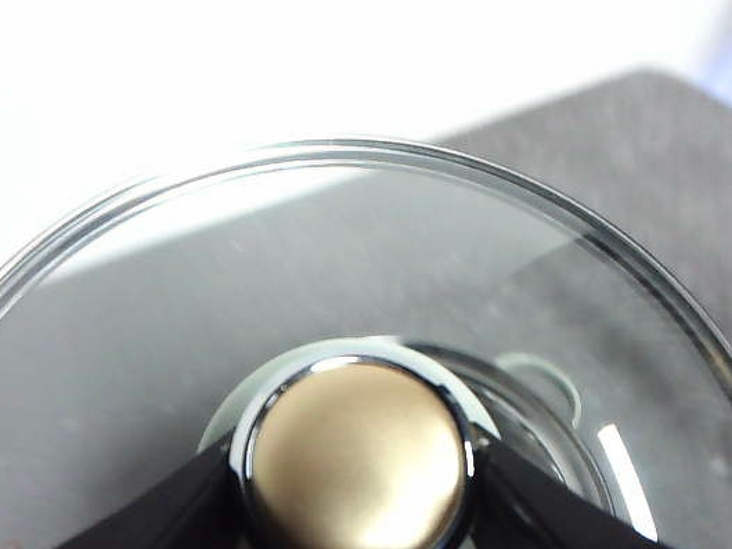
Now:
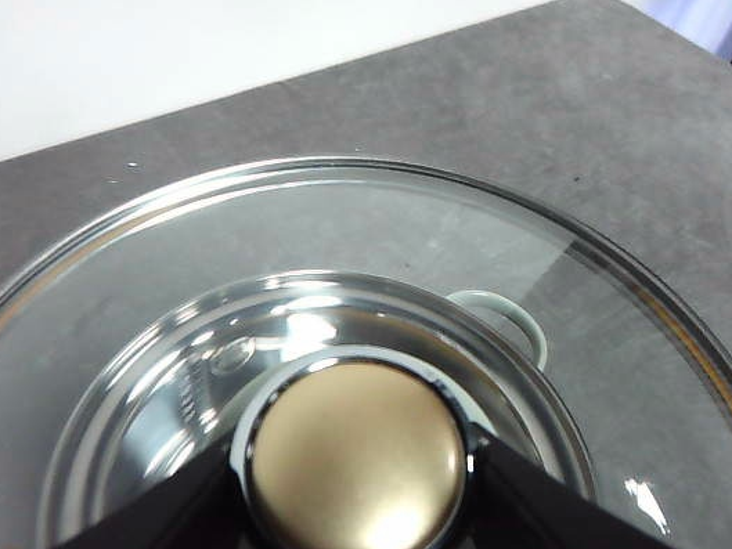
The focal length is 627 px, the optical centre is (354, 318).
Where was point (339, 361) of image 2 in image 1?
moved
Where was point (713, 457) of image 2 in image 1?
out of view
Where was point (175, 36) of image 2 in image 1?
[268, 132]
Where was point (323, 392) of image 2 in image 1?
moved
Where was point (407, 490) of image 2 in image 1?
moved
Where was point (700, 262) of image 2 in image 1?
out of view
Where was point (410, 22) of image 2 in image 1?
[471, 105]
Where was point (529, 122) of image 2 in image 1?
[581, 193]
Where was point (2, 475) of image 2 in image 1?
hidden
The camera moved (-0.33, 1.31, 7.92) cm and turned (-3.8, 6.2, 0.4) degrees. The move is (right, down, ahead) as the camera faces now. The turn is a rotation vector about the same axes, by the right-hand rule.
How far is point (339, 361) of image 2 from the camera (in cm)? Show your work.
Match in image 1: it moved, so can't triangulate
Depth ≈ 11.6 cm
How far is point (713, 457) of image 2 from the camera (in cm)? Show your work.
Match in image 1: out of view, so can't triangulate
Depth ≈ 46.3 cm
